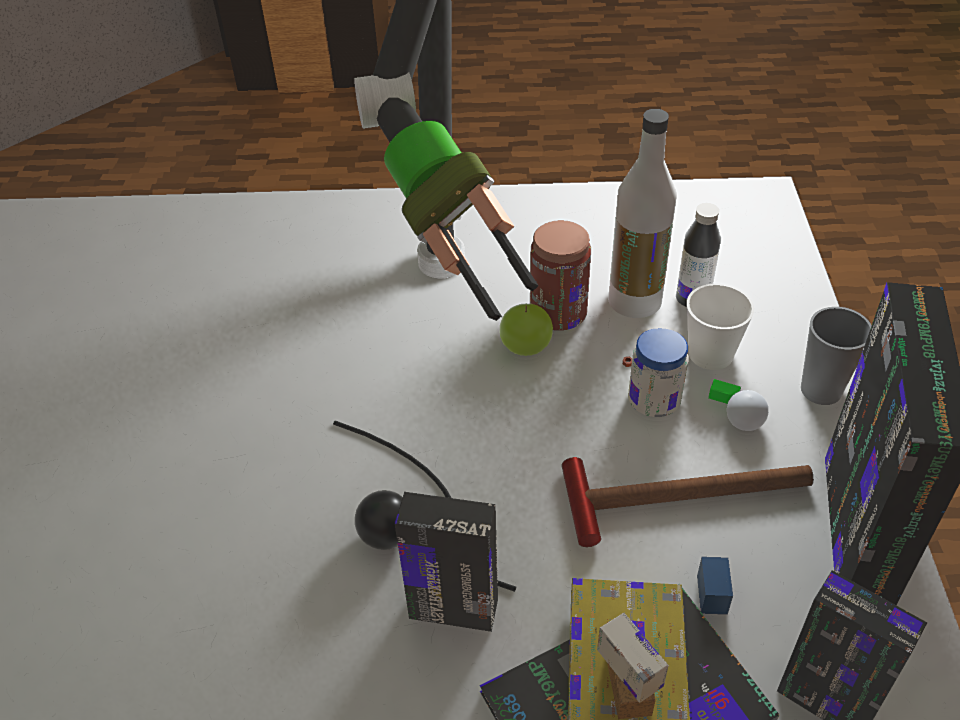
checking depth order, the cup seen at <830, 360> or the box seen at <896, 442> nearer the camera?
The box.

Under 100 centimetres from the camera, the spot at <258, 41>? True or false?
False.

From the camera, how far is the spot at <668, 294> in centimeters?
Around 145 centimetres.

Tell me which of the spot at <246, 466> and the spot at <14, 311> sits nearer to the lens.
The spot at <246, 466>.

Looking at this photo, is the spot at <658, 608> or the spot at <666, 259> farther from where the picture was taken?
The spot at <666, 259>.

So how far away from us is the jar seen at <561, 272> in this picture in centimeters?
Around 132 centimetres.

